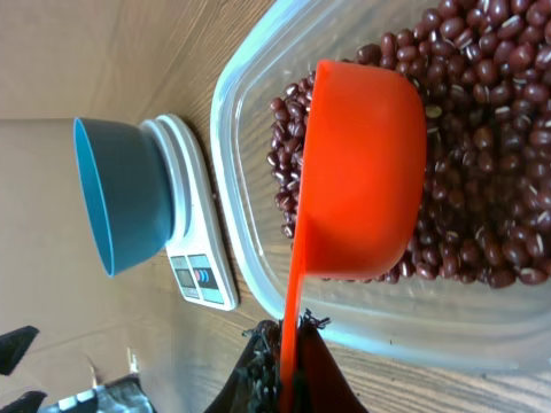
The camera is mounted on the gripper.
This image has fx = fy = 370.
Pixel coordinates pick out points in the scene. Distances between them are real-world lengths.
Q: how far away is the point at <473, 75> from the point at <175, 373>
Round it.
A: I'd say 71cm.
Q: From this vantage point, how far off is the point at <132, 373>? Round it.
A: It's roughly 115cm from the lens.
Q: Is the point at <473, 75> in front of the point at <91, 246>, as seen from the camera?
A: yes
